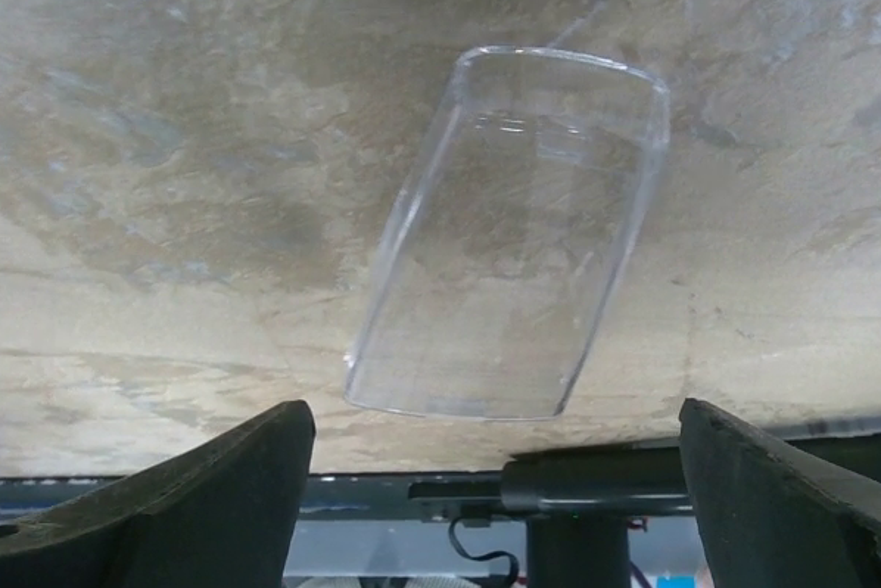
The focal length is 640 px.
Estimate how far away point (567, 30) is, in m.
0.100
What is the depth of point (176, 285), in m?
0.175
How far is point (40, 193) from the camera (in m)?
0.138
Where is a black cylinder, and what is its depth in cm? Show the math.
Location: (576, 546)
Endpoints: (528, 567), (629, 567)
Apparent size = 629 - 528 = 101 px
Real size ≈ 6.0 cm
Distance from the camera = focal length × real size / apparent size = 640 × 6.0 / 101 = 38.0 cm
